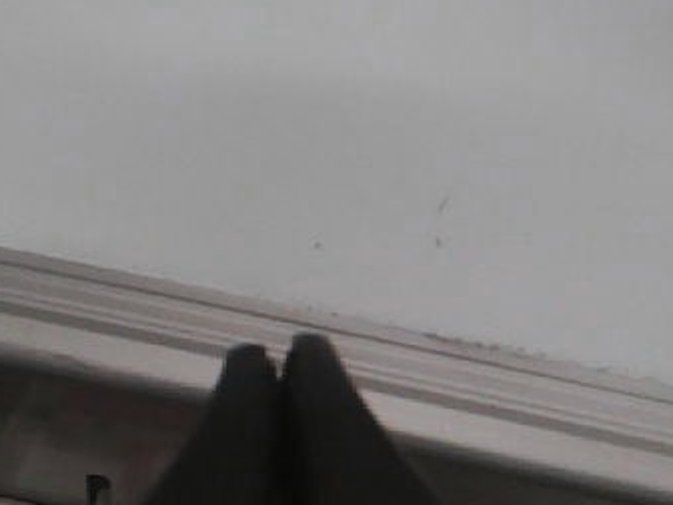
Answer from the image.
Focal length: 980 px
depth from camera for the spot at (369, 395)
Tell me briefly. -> Its depth is about 215 mm.
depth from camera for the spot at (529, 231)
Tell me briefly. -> Its depth is about 219 mm.
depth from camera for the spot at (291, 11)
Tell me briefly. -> Its depth is about 213 mm.
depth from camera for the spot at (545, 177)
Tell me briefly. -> Its depth is about 218 mm.
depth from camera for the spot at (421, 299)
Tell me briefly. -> Its depth is about 221 mm.
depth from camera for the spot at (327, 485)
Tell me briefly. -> Its depth is about 85 mm.
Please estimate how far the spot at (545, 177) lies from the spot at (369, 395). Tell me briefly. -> 61 mm
